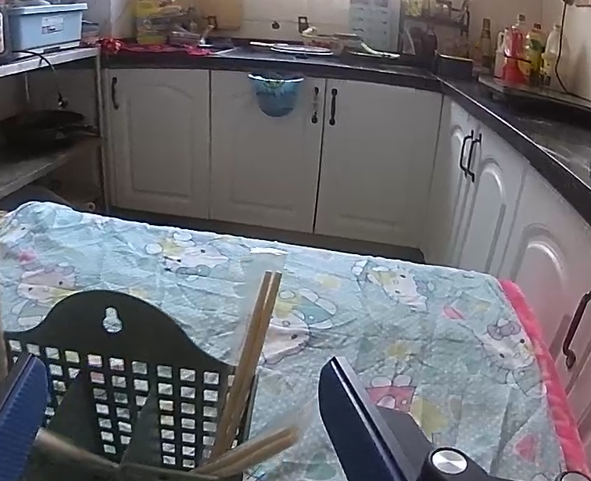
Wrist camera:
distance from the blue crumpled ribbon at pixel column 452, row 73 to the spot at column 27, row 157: can't see any blue crumpled ribbon
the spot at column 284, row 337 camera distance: 0.49 m
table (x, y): column 421, row 323
